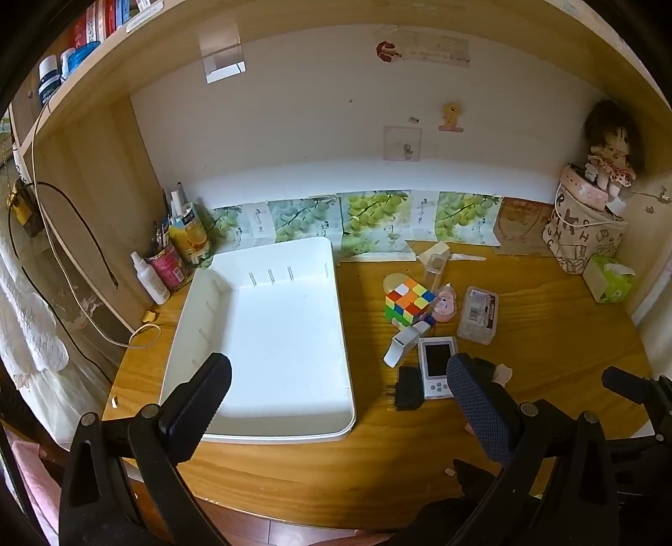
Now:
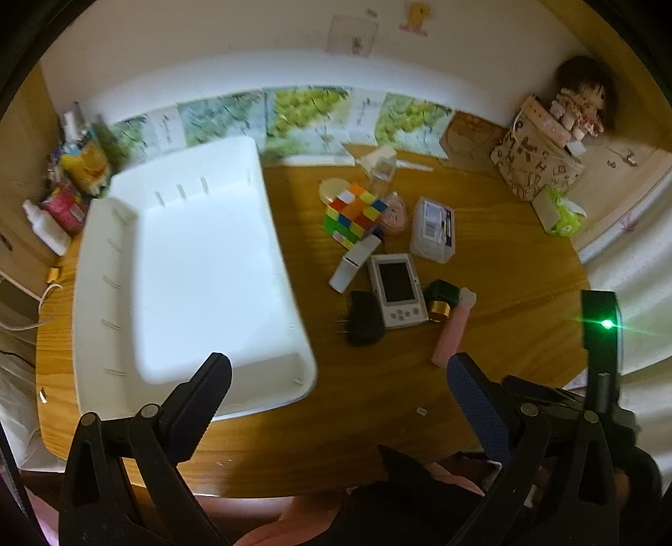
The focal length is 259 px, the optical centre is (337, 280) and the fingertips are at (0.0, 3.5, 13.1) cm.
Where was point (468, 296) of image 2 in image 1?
[504, 371]
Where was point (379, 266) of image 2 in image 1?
[425, 346]
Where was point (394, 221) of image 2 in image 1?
[444, 310]
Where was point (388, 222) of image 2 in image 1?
[439, 310]
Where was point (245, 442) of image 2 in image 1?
[288, 474]
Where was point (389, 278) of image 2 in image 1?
[433, 357]
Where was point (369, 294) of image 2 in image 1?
[414, 369]
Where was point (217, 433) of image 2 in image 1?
[267, 463]
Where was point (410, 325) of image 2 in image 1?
[448, 396]
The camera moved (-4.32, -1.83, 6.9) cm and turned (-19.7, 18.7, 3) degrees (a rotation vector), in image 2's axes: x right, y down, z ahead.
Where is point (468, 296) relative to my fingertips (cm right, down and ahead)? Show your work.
Same point in image 1: (504, 371)
Lens distortion: too large to triangulate
Depth ≈ 31.1 cm
Right of the camera ≈ 17.4 cm
Down from the camera ≈ 2.1 cm
Offset = (right, down, depth) - fingertips = (17.4, 2.1, 31.1) - (0.0, 3.5, 13.1) = (17.4, -1.4, 18.0) cm
Would the fingertips close on that exact spot? no
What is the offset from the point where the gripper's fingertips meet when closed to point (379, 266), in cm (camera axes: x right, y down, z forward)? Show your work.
Same point in image 1: (425, 346)
Lens distortion: too large to triangulate
Depth ≈ 30.9 cm
Right of the camera = (x - centre x) × depth / focal length = (379 - 337) × 30.9 / 259 = 5.0 cm
Down from the camera = (y - centre y) × depth / focal length = (266 - 280) × 30.9 / 259 = -1.7 cm
Offset = (right, down, depth) - fingertips = (5.0, -1.7, 30.9) - (0.0, 3.5, 13.1) = (5.0, -5.2, 17.8) cm
Would the fingertips close on that exact spot? no
